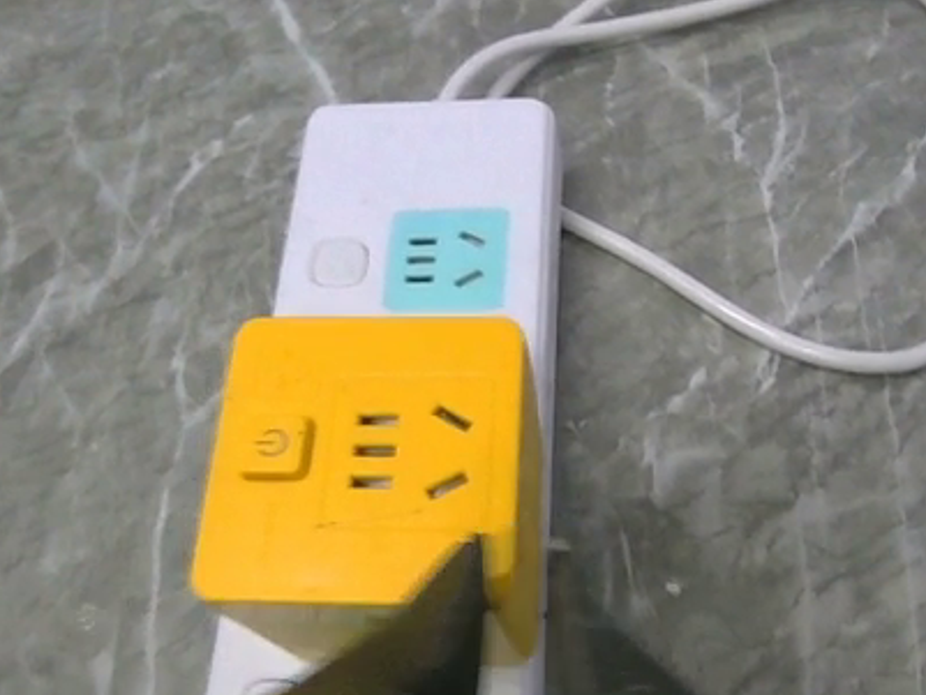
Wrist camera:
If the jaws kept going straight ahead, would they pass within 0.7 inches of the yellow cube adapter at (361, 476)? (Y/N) N
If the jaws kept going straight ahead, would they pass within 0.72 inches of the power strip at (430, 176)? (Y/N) N
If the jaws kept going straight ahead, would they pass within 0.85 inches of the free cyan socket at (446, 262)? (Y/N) N
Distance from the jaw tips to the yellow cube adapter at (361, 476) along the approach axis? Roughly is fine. The yellow cube adapter at (361, 476): 2 centimetres.
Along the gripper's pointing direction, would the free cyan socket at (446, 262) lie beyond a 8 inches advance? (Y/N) N
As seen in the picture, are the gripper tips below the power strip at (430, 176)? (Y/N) Y.
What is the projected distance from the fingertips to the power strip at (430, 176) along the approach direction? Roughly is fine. Approximately 15 centimetres.
